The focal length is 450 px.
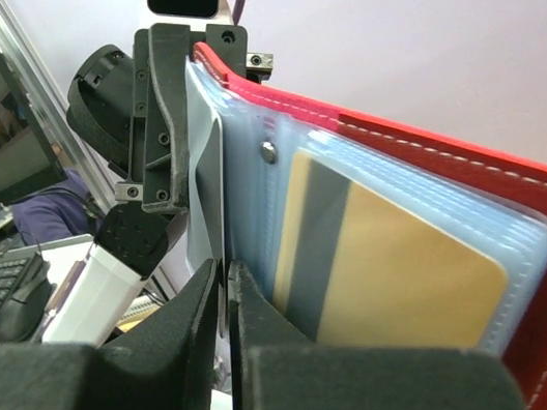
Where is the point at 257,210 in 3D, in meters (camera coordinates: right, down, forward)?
(-0.005, 0.002, 0.134)

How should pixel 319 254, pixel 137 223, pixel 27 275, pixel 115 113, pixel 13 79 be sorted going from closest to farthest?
pixel 319 254 < pixel 115 113 < pixel 137 223 < pixel 13 79 < pixel 27 275

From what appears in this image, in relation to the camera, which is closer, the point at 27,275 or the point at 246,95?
the point at 246,95

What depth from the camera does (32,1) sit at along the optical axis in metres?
0.611

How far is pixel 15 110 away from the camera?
53.8 cm

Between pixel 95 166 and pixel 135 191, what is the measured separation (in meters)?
0.498

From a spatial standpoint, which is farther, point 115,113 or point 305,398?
point 115,113

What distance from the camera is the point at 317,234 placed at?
114mm

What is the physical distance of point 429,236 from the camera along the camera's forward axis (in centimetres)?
9.1

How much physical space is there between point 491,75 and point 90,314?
21.74 inches

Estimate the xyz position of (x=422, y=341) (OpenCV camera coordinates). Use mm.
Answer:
(32, 30, 98)

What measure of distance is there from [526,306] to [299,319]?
0.057 m

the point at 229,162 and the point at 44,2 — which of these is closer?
the point at 229,162

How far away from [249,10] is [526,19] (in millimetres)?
339

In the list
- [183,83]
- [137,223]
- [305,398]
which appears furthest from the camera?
[137,223]

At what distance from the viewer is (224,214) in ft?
0.488

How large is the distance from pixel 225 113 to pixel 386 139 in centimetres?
5.6

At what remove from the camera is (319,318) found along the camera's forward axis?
0.119 metres

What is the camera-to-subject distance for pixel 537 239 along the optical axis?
82 millimetres

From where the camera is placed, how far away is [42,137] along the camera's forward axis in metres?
0.531

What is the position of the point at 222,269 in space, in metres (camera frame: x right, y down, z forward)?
(-0.017, 0.022, 0.148)

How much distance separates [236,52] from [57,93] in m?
0.534

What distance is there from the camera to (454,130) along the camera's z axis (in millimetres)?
619
